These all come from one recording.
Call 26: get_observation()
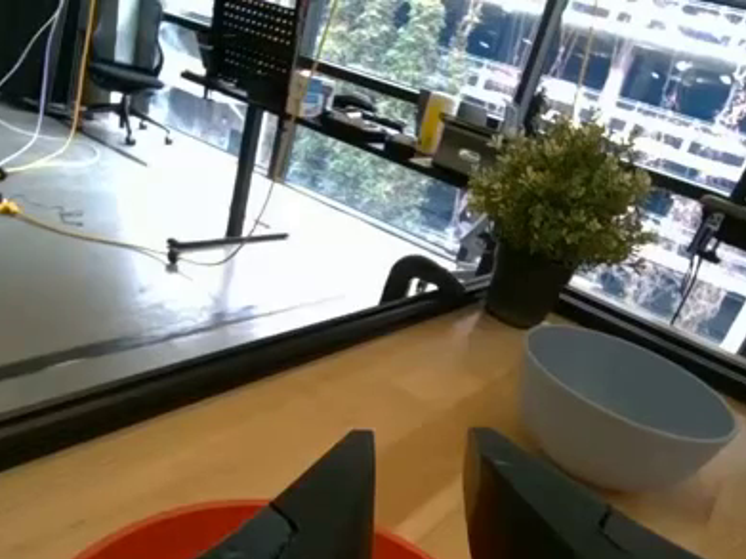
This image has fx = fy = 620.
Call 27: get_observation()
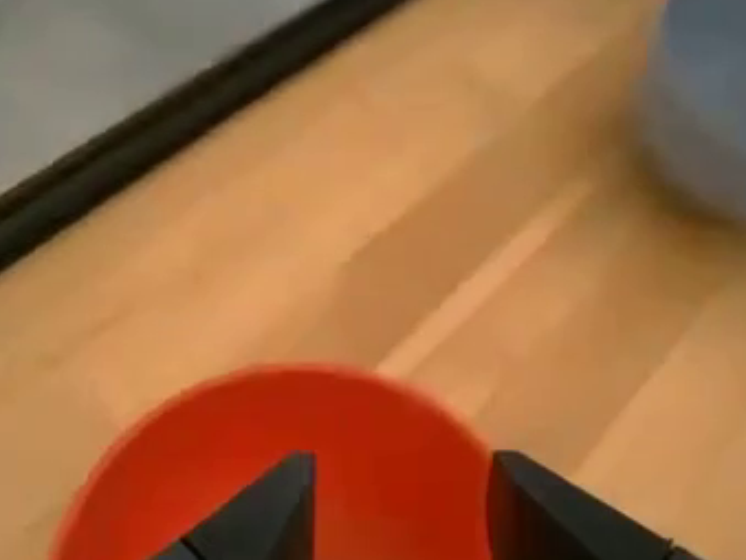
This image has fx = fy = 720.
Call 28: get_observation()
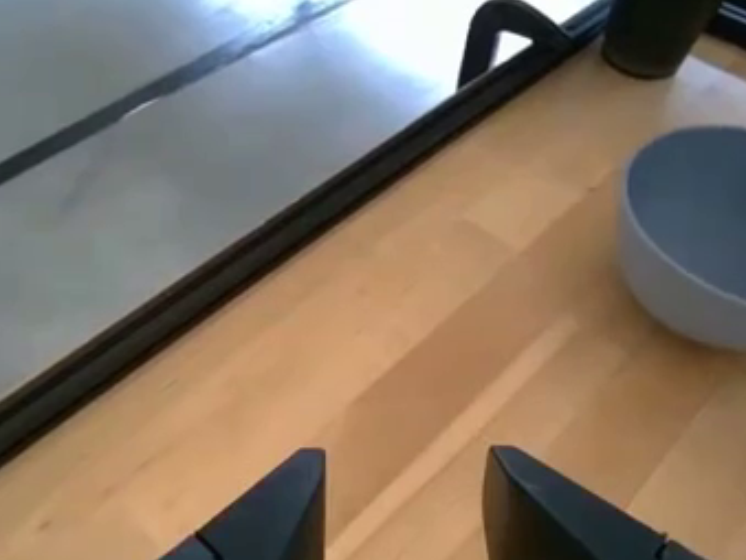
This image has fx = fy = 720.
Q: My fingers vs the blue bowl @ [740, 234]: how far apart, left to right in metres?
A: 0.242 m right
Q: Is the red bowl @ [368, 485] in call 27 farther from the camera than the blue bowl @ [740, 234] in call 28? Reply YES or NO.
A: NO
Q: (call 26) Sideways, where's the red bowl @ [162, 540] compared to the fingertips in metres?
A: 0.077 m left
